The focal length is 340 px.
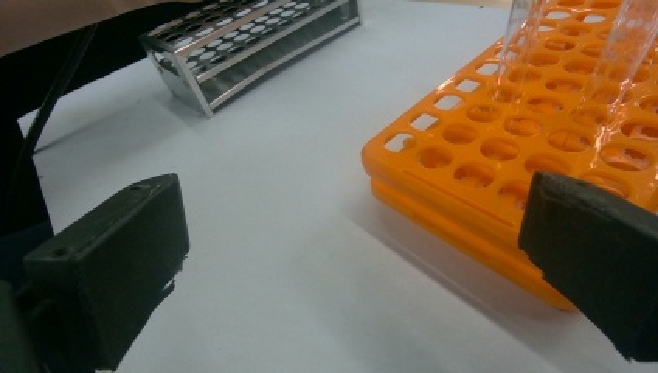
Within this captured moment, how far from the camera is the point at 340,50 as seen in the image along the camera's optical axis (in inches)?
15.90

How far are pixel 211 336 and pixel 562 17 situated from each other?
322 millimetres

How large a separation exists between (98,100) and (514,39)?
1.640 feet

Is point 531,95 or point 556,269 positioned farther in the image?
point 531,95

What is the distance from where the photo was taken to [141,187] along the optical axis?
0.263 feet

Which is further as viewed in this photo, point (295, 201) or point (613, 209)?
point (295, 201)

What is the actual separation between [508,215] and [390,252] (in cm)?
7.3

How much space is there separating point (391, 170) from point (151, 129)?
300mm

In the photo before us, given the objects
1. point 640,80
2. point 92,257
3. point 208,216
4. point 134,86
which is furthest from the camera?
point 134,86

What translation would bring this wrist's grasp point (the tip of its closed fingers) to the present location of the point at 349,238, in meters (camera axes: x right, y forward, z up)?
(0.004, 0.096, -0.026)

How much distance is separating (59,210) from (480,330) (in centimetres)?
34.3

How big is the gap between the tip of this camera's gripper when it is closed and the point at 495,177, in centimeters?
8.1

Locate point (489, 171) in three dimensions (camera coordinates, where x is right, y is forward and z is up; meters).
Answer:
(0.076, 0.158, 0.007)

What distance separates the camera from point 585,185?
0.073 m

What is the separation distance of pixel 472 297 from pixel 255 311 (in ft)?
0.378

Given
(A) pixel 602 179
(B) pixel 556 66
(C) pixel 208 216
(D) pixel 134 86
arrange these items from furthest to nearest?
(D) pixel 134 86
(C) pixel 208 216
(B) pixel 556 66
(A) pixel 602 179

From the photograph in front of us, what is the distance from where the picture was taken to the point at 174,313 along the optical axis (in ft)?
0.648

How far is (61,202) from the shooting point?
30.5cm

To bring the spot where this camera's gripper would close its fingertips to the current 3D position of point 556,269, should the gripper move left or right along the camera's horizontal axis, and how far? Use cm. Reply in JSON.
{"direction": "right", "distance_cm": 4.3}

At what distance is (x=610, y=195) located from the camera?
0.069 meters

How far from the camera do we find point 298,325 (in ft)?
0.579

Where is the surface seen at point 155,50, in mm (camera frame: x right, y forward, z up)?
(-179, 349, 141)

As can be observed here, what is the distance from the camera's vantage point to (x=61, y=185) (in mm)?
326

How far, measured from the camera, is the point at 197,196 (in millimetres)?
270

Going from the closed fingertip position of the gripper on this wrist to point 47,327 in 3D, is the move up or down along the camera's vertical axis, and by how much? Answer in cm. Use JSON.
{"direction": "down", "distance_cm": 1.6}

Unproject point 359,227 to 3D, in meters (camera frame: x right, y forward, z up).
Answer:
(0.019, 0.213, -0.026)

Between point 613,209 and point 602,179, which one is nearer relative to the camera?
point 613,209
